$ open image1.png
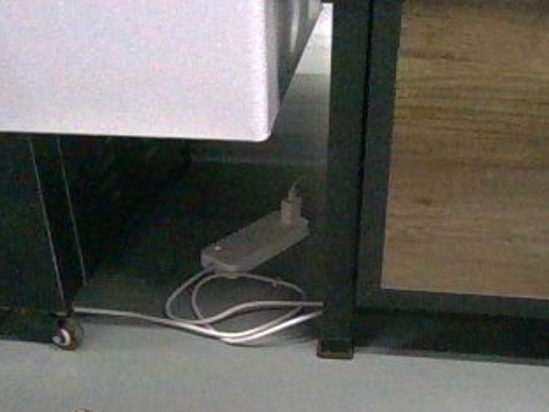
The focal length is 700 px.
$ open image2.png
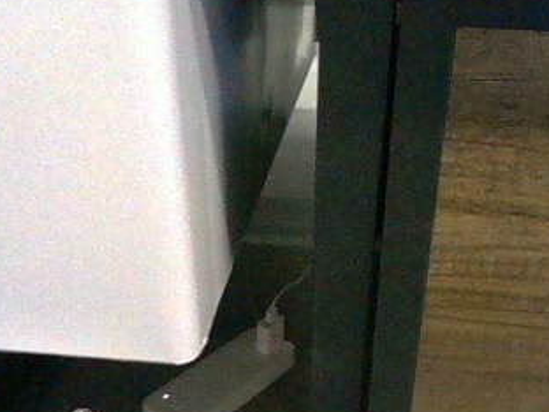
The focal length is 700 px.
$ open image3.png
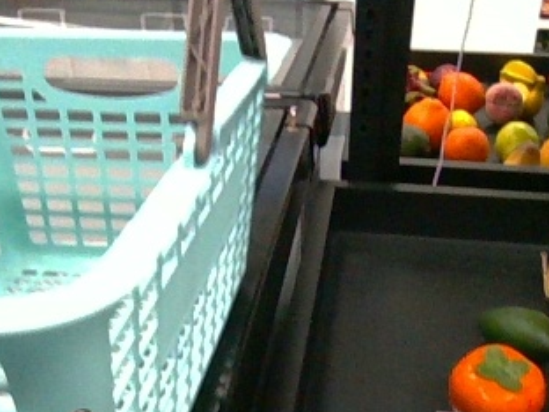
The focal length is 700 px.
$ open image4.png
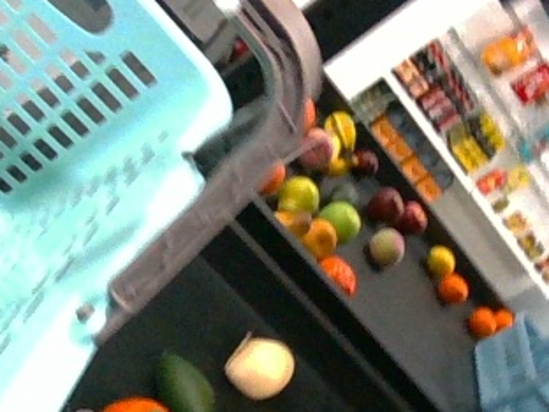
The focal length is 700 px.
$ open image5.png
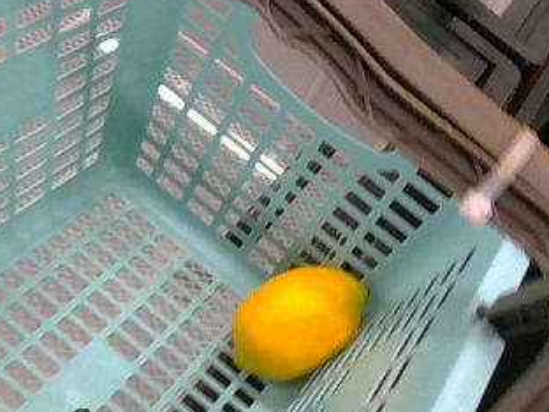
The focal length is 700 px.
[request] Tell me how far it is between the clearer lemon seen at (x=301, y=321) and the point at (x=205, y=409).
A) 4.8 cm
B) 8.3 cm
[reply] B) 8.3 cm
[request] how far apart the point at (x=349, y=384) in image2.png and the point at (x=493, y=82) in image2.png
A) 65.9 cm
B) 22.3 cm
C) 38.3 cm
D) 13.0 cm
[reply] B) 22.3 cm
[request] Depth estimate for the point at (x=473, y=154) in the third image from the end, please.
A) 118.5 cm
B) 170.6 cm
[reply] A) 118.5 cm
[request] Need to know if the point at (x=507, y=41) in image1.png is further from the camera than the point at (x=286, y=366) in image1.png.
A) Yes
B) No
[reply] B) No
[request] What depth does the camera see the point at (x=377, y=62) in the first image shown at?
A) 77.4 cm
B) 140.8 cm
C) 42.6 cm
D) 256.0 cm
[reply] A) 77.4 cm
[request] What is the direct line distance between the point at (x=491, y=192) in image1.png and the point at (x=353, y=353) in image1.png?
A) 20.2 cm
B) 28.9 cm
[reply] B) 28.9 cm
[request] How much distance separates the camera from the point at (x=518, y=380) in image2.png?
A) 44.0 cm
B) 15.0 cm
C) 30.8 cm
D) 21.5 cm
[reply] A) 44.0 cm
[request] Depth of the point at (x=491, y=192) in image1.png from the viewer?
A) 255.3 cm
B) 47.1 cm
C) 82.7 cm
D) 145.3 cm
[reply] C) 82.7 cm
